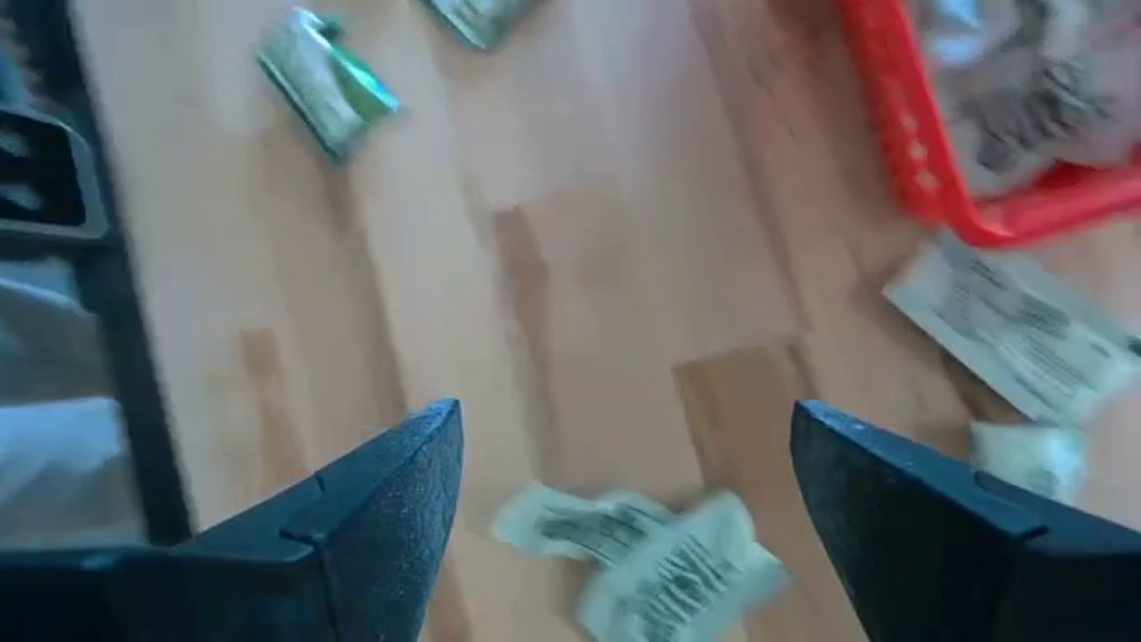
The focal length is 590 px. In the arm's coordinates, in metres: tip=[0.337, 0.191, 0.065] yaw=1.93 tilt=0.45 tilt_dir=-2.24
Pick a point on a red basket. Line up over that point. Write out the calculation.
Red basket: at (1079, 195)
Spot straight below the gripper: (670, 390)
Gap right in the picture ~ 0.086 m
Gap up in the picture ~ 0.045 m
Picture right, in the arm's axes = (cos(yaw), sin(yaw)) = (cos(1.93), sin(1.93)) = (-0.352, 0.936)
Picture up, in the arm's axes = (-sin(yaw), cos(yaw)) = (-0.936, -0.352)
Move = gap right * picture right + gap up * picture up = 0.086 * (-0.352, 0.936) + 0.045 * (-0.936, -0.352) = (-0.072, 0.065) m
New position = tip + move = (0.337, 0.191) + (-0.072, 0.065) = (0.265, 0.256) m
Length of the move = sqrt((-0.072)**2 + 0.065**2) = 0.097 m
Lined up before moving (within 0.02 m)? 0.097 >= 0.02, so no
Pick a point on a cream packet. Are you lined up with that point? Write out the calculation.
Cream packet: at (1031, 455)
Spot straight below the gripper: (670, 390)
Gap right in the picture ~ 0.099 m
Gap up in the picture ~ -0.016 m
Picture right, in the arm's axes = (cos(yaw), sin(yaw)) = (cos(1.93), sin(1.93)) = (-0.352, 0.936)
Picture up, in the arm's axes = (-sin(yaw), cos(yaw)) = (-0.936, -0.352)
Move = gap right * picture right + gap up * picture up = 0.099 * (-0.352, 0.936) + (-0.016) * (-0.936, -0.352) = (-0.020, 0.098) m
New position = tip + move = (0.337, 0.191) + (-0.020, 0.098) = (0.317, 0.289) m
Length of the move = sqrt((-0.020)**2 + 0.098**2) = 0.100 m
Lined up (within 0.02 m)? 0.100 >= 0.02, so no
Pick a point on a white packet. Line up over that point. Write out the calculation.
White packet: at (1031, 337)
Spot straight below the gripper: (670, 390)
Gap right in the picture ~ 0.099 m
Gap up in the picture ~ 0.016 m
Picture right, in the arm's axes = (cos(yaw), sin(yaw)) = (cos(1.93), sin(1.93)) = (-0.352, 0.936)
Picture up, in the arm's axes = (-sin(yaw), cos(yaw)) = (-0.936, -0.352)
Move = gap right * picture right + gap up * picture up = 0.099 * (-0.352, 0.936) + 0.016 * (-0.936, -0.352) = (-0.050, 0.087) m
New position = tip + move = (0.337, 0.191) + (-0.050, 0.087) = (0.287, 0.278) m
Length of the move = sqrt((-0.050)**2 + 0.087**2) = 0.100 m
Lined up before moving (within 0.02 m)? 0.100 >= 0.02, so no
